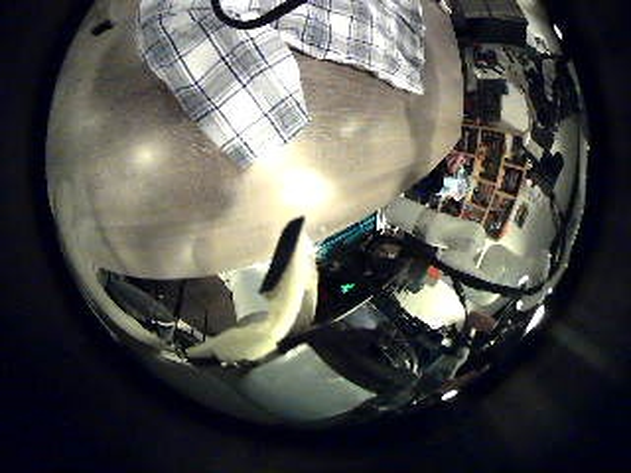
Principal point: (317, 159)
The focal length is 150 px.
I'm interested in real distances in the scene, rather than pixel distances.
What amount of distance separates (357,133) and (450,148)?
574 millimetres

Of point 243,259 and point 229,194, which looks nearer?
point 229,194

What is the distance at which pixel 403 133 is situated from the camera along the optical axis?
0.904ft

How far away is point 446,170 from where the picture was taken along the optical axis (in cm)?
132.5

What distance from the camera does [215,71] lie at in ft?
0.327

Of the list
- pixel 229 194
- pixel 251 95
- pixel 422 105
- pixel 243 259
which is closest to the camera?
pixel 251 95

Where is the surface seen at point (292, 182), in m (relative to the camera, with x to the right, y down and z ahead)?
(-0.031, 0.028, 0.182)

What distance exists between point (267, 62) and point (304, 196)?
0.160 meters

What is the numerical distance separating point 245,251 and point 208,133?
15.7 cm

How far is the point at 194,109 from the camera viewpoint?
10.0 centimetres

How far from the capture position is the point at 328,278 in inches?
15.01

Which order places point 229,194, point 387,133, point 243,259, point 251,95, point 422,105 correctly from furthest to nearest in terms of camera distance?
point 422,105, point 387,133, point 243,259, point 229,194, point 251,95

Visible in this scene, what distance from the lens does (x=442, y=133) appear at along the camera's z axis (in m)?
0.407

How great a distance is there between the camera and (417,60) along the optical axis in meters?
0.247

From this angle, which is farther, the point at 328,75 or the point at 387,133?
the point at 387,133

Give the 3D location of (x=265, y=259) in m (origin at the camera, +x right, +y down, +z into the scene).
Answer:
(-0.077, 0.146, 0.185)

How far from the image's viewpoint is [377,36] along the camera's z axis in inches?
6.38

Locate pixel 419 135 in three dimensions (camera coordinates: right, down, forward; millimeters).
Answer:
(243, -59, 314)

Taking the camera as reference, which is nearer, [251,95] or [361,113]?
[251,95]

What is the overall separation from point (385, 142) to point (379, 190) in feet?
0.302

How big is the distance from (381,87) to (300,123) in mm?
168

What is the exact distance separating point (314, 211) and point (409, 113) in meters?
0.270

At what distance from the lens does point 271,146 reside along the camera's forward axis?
141 millimetres
